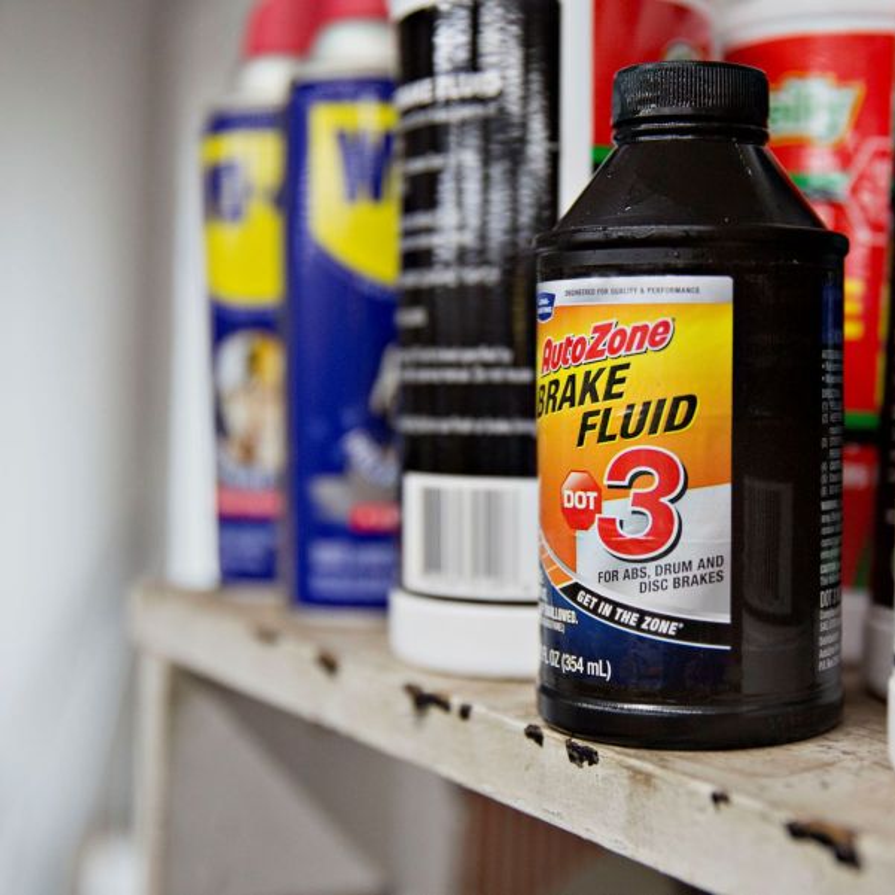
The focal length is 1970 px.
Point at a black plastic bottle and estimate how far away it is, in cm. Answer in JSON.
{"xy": [691, 432], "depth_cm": 43.5}
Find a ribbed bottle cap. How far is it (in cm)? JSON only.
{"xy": [691, 94], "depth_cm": 44.5}
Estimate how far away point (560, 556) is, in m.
0.451
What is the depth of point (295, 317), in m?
0.617
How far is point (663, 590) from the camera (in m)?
0.435
